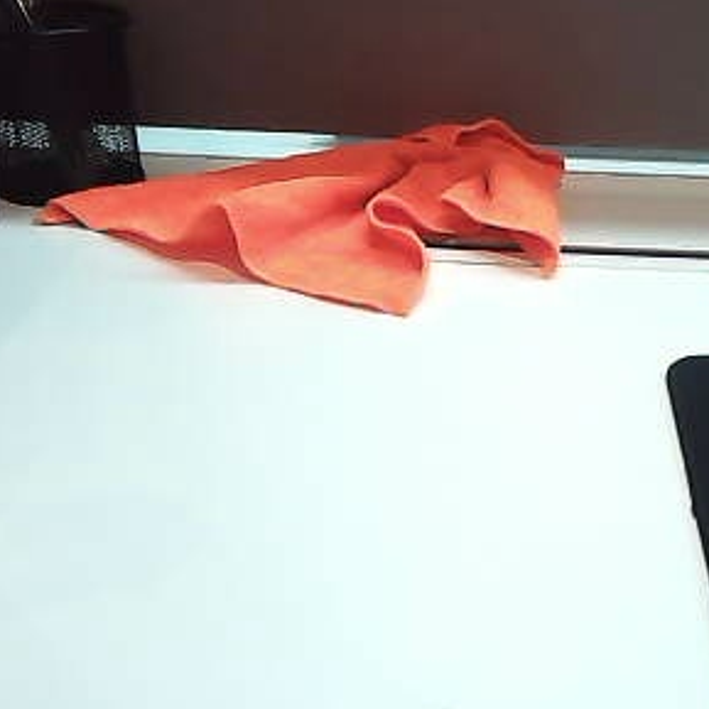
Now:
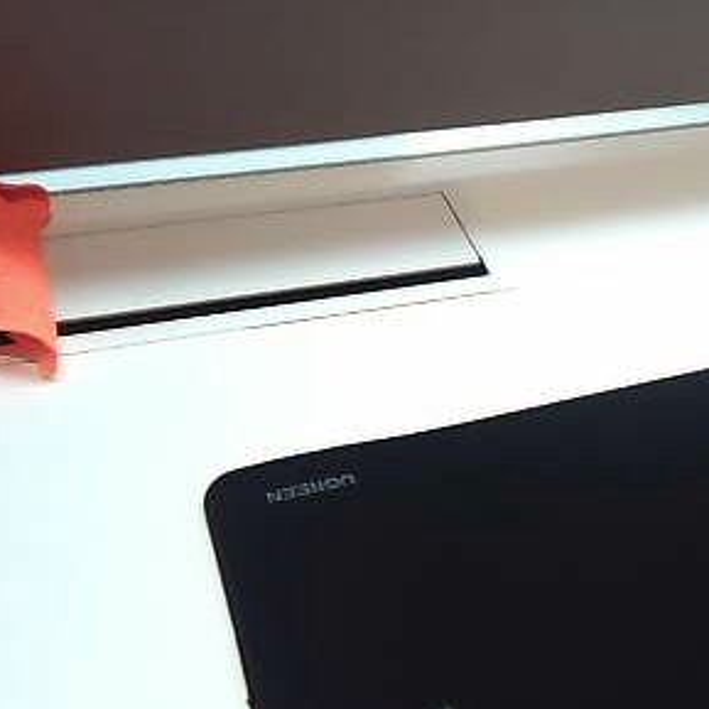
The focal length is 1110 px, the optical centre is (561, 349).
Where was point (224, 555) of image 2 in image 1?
[680, 409]
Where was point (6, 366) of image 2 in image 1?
[516, 266]
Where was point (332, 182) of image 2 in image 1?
out of view
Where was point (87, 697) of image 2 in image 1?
[552, 477]
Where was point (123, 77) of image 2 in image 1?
[647, 69]
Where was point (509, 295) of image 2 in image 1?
out of view
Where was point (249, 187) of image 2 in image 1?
out of view
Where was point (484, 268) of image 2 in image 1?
out of view
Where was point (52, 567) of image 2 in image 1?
[535, 391]
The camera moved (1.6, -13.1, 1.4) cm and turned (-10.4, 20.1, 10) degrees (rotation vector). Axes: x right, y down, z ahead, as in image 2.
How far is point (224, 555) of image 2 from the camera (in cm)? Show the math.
In image 1: (680, 409)
Lens distortion: small
With the camera's turn undone = (680, 409) rotated by (10.4, -20.1, -10) degrees = (276, 217)
Disparity in y = 217 - 555 = -338 px
Pixels from centre = 217 - 349 = -132 px
Depth = (focal length * move down - pixels from centre * move ahead) / disparity = (1110 * (-13.1) - (-132) * 1.4) / (-338) = (-14541 - (-184.8)) / (-338) = -14356.2 / (-338) = 42.5 cm
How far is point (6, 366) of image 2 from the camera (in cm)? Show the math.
In image 1: (516, 266)
Lens distortion: small
With the camera's turn undone = (516, 266) rotated by (10.4, -20.1, -10) degrees = (61, 88)
Disparity in y = 88 - 366 = -278 px
Pixels from centre = 88 - 349 = -261 px
Depth = (focal length * move down - pixels from centre * move ahead) / disparity = (1110 * (-13.1) - (-261) * 1.4) / (-278) = (-14541 - (-365.4)) / (-278) = -14175.6 / (-278) = 51.0 cm
